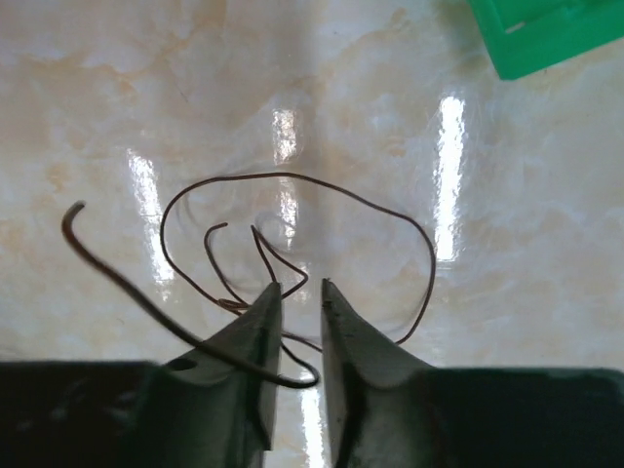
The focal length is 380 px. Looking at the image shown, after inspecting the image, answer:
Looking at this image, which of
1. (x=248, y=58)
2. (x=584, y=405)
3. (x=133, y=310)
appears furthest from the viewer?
(x=133, y=310)

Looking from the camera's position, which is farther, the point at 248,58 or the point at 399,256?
the point at 399,256

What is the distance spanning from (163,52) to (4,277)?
0.514 ft

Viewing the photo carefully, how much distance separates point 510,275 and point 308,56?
139 millimetres

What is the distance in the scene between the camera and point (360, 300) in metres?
0.196

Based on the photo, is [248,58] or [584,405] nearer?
[584,405]

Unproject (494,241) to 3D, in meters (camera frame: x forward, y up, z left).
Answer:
(0.180, -0.002, -0.086)

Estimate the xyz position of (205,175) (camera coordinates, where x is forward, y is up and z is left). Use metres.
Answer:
(0.182, 0.030, 0.051)

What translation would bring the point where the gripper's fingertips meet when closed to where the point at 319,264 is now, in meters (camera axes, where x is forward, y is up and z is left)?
(0.043, 0.006, -0.007)

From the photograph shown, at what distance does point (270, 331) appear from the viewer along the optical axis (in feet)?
0.322

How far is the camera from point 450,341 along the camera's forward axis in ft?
0.654

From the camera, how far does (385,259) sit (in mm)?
188

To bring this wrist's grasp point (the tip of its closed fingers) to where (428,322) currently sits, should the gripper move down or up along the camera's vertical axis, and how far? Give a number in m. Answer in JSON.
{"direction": "down", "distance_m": 0.024}

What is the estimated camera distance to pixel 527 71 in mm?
125

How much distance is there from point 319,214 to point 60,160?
0.428 feet

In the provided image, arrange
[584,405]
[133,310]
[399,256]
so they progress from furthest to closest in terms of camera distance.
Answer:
[133,310]
[399,256]
[584,405]

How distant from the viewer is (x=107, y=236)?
19.8cm

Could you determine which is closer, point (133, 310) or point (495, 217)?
point (495, 217)

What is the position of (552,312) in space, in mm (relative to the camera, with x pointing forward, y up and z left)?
(189, -38, -120)

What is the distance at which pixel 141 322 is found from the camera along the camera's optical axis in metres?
0.213

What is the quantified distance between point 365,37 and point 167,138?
9.9cm

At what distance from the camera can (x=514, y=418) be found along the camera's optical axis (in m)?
0.031

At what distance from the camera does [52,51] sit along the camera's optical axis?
0.558 ft

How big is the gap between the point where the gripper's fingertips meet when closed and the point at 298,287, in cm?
4.8

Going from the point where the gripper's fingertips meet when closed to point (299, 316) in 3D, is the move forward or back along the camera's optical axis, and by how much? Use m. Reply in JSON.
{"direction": "forward", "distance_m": 0.054}

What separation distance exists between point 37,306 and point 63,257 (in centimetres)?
3.9

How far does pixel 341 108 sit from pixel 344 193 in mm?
38
